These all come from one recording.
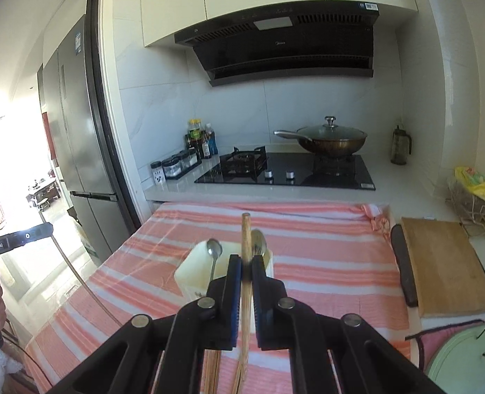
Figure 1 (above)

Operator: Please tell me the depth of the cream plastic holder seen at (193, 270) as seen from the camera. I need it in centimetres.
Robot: 40.4 cm.
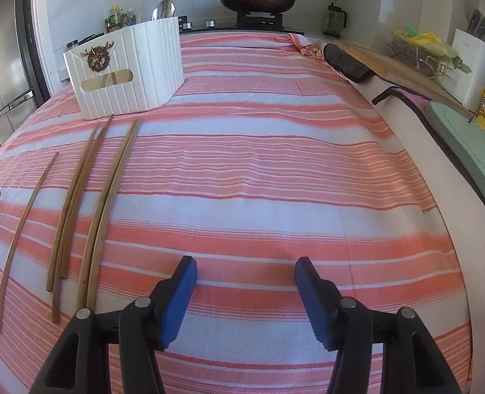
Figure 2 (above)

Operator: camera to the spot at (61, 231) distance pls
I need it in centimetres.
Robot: 13.1 cm.
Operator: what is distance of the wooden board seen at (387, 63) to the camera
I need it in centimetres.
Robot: 25.6 cm.
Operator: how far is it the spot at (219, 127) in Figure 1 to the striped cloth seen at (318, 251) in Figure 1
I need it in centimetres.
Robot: 104.1 cm.
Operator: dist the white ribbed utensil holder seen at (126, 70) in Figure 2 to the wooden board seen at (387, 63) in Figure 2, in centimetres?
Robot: 41.0 cm.
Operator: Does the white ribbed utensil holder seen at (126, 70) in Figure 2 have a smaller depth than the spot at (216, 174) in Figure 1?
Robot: Yes.
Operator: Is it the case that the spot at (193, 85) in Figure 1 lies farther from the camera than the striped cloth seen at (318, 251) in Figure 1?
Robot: Yes.
